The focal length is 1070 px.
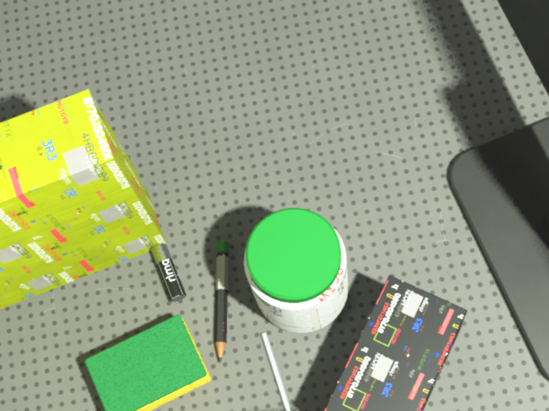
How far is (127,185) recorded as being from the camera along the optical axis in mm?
788

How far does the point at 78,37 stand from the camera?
3.305 feet

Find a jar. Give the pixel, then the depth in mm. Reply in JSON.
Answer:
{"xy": [296, 269], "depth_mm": 802}

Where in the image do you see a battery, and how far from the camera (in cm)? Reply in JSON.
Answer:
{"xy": [168, 272], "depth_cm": 91.0}

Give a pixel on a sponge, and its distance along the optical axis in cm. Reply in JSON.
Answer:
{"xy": [148, 368], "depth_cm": 86.9}

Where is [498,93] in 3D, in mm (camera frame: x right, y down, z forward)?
(199, -99, 953)

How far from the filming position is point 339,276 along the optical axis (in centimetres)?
81.6

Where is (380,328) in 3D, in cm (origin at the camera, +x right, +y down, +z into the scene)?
(8.1, 9.4, 82.0)

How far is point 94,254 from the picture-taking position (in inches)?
35.01

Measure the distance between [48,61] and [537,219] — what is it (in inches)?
18.39

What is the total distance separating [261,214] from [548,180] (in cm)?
24.7

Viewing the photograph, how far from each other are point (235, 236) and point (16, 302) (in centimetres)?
19.9

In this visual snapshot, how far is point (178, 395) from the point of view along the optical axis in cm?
88.5

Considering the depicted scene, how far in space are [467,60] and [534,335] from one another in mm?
257

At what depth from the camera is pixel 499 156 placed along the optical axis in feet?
3.028

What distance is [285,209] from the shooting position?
32.23 inches

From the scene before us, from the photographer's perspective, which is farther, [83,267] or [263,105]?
[263,105]

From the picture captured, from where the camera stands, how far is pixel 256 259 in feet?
2.649

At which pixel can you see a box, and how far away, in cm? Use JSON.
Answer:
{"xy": [22, 205], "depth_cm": 75.2}
